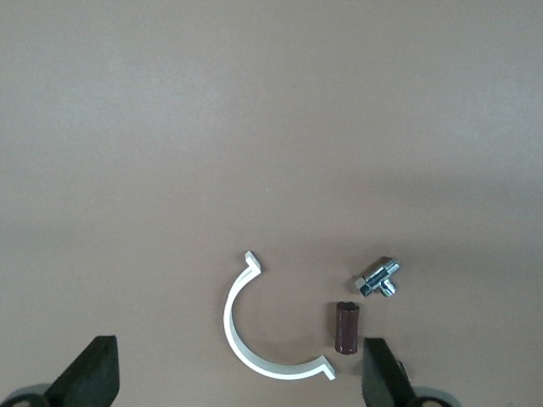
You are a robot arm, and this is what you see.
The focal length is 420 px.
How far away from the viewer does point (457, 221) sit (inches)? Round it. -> 21 in.
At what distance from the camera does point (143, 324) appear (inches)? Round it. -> 22 in.
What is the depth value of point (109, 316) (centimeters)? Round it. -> 56 cm.
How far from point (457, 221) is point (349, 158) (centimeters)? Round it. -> 16 cm.
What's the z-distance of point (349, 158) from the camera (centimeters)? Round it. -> 52 cm.
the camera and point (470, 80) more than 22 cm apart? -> Yes.
